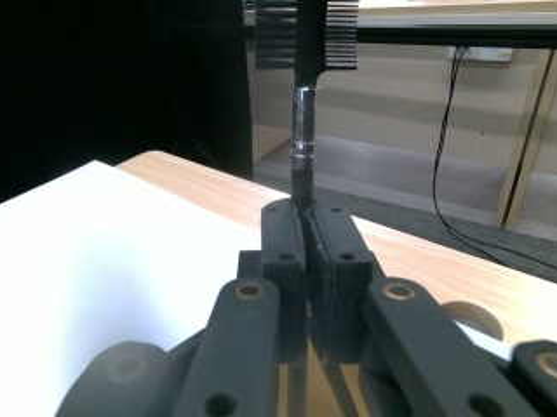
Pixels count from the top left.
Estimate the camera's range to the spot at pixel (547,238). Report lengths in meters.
Around 1.34 metres.
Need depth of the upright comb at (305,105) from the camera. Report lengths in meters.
Roughly 0.10 metres.
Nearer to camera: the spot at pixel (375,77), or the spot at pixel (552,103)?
The spot at pixel (552,103) is closest.
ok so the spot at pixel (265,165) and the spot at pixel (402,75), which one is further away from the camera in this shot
The spot at pixel (265,165) is further.
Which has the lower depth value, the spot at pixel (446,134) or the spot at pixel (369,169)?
The spot at pixel (446,134) is closer.
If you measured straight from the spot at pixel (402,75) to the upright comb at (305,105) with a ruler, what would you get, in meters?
About 1.33 metres apart.
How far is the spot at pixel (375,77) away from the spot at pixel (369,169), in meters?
It's about 0.43 metres.
